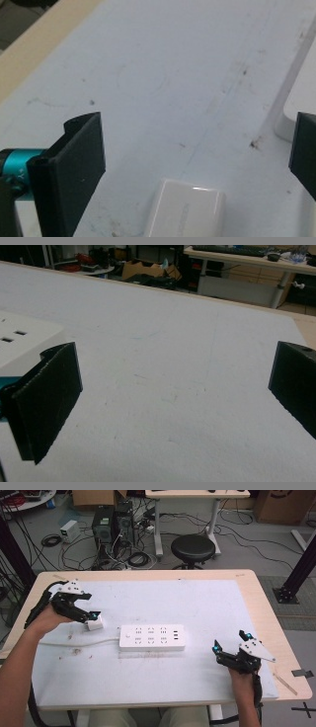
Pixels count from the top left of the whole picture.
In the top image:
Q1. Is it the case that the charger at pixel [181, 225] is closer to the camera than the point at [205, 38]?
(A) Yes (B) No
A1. A

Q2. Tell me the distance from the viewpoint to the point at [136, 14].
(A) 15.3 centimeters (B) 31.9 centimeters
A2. B

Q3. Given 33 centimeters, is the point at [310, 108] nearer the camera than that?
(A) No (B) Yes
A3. B

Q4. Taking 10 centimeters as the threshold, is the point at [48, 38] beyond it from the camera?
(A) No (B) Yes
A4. B

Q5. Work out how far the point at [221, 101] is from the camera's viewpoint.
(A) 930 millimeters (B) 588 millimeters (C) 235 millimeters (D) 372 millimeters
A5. C

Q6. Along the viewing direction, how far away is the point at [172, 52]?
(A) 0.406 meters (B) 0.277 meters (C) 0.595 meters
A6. B

